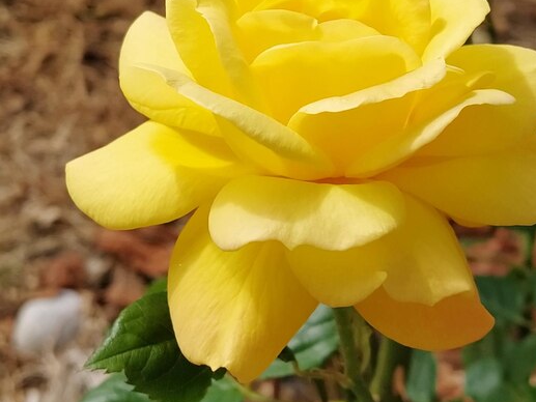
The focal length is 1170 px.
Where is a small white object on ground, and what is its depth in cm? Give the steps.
Location: (47, 322)
Endpoints: (13, 346), (81, 298)
Apparent size = sqrt((81 - 13)^2 + (346 - 298)^2) = 83 px
Physical size: about 4.3 cm
Depth = focal length * physical size / apparent size = 1170 * 4.3 / 83 = 60.6 cm
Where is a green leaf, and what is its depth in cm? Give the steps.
Location: (151, 353)
Endpoints: (117, 317), (195, 400)
Apparent size = sqrt((195 - 117)^2 + (400 - 317)^2) = 114 px
Physical size: about 2.4 cm
Depth = focal length * physical size / apparent size = 1170 * 2.4 / 114 = 24.6 cm
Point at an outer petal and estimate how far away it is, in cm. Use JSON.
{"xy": [502, 182], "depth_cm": 22.5}
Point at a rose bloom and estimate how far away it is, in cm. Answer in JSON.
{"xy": [325, 143], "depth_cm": 22.4}
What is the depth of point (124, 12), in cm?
81.3
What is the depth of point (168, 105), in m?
0.229
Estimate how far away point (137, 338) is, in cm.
24.9
